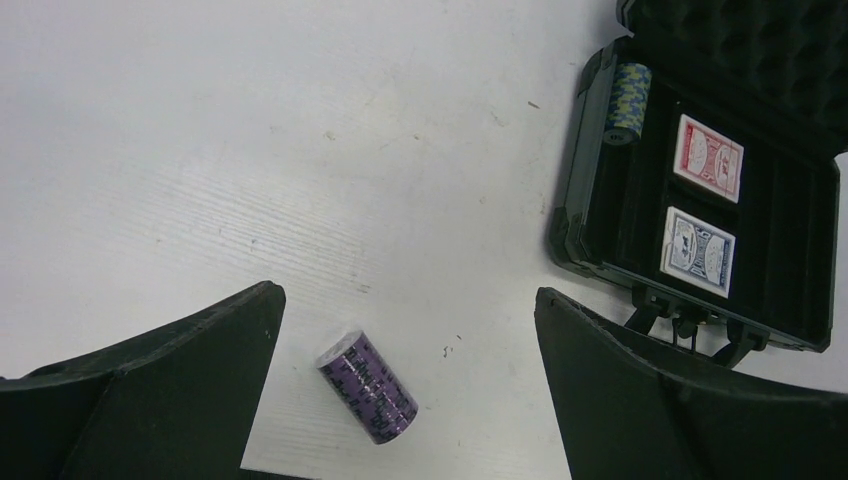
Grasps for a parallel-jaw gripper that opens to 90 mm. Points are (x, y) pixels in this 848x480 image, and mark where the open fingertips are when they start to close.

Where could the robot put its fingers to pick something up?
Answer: [[329, 412], [395, 356]]

